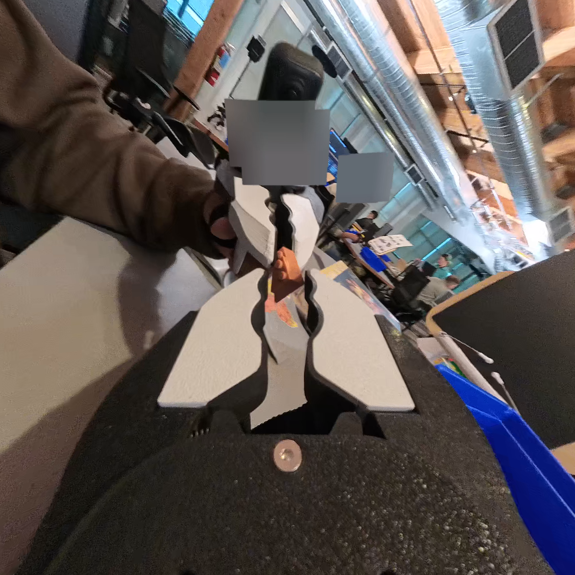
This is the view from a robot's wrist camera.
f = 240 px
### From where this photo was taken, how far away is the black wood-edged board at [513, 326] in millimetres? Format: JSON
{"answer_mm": 493}

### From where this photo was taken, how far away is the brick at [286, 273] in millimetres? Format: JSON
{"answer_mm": 137}

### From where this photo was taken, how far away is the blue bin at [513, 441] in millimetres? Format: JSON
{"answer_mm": 332}

